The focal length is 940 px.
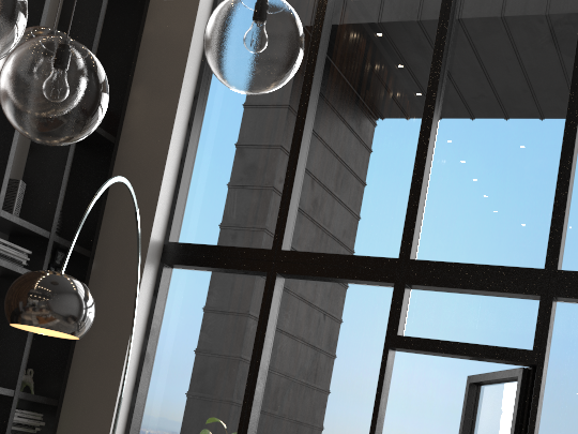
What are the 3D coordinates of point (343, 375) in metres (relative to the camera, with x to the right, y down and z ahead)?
(0.33, 0.97, 5.67)

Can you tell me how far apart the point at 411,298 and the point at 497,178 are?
2.86 feet

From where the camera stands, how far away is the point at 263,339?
230 inches

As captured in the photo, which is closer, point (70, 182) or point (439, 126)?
point (439, 126)

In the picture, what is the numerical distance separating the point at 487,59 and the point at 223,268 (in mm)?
2105

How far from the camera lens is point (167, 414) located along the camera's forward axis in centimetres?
607

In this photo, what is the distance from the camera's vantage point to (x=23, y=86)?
1993 mm

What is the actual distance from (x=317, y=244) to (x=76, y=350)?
1.77 meters

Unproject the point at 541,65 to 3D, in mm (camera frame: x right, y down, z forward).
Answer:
(1507, -891, 5788)

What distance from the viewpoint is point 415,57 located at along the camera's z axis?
20.2ft

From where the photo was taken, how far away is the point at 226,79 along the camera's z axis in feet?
7.26

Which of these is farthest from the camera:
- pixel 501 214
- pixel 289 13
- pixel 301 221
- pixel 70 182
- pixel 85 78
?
pixel 70 182

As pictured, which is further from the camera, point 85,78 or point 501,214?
point 501,214

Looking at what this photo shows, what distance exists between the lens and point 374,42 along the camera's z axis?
6.31 metres

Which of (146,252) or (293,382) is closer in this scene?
(293,382)

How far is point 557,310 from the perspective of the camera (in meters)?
5.28

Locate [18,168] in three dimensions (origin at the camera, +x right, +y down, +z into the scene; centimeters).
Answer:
(-177, -31, 616)

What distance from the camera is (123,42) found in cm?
679

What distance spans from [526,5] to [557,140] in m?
0.92

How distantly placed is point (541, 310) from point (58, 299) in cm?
299

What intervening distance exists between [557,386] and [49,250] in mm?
3196

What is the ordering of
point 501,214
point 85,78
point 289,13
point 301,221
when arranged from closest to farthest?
point 85,78 < point 289,13 < point 501,214 < point 301,221

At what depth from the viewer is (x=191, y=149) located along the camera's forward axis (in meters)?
6.57
